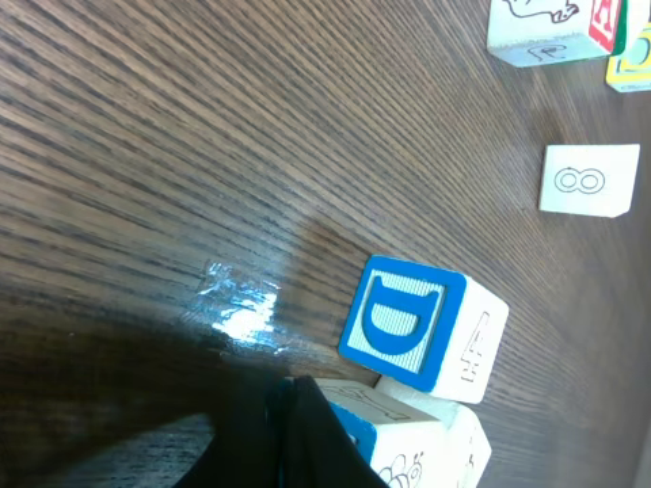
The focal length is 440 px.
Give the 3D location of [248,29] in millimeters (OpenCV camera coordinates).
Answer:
(-15, -43, 86)

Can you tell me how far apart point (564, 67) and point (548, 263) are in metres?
0.10

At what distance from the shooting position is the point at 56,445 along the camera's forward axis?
7.1cm

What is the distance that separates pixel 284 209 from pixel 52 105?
1.99 inches

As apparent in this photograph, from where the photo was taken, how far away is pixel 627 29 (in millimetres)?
168

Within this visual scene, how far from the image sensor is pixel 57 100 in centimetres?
6.3

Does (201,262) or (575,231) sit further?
(575,231)

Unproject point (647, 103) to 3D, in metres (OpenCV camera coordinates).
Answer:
(0.233, -0.102, 0.340)

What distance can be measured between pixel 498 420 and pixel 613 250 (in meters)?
0.19

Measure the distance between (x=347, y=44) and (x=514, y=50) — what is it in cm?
7.9

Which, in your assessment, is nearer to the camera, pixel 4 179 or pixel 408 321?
pixel 4 179

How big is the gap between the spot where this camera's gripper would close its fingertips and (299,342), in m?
0.02

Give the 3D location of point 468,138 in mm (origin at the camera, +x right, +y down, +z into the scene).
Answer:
(49, -36, 157)

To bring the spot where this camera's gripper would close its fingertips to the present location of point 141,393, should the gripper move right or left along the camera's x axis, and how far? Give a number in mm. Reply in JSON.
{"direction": "left", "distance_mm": 26}

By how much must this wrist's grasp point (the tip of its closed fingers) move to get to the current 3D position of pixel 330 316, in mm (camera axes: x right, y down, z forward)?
(10, -15, 23)

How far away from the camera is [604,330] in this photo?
1.195ft

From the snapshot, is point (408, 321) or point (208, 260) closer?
point (208, 260)

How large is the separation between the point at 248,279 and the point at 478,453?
0.281 feet

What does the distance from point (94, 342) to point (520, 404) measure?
9.18 inches

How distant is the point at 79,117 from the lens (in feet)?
0.22

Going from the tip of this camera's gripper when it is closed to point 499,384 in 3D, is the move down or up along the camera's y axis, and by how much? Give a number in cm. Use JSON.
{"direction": "down", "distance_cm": 3.3}

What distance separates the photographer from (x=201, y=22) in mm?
78

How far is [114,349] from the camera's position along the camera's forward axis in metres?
0.08

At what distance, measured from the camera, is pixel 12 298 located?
6.3 cm

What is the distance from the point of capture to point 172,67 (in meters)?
0.08

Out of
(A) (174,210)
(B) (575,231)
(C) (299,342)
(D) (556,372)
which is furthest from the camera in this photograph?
(D) (556,372)

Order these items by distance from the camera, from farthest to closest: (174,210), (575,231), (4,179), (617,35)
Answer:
(575,231) > (617,35) > (174,210) > (4,179)
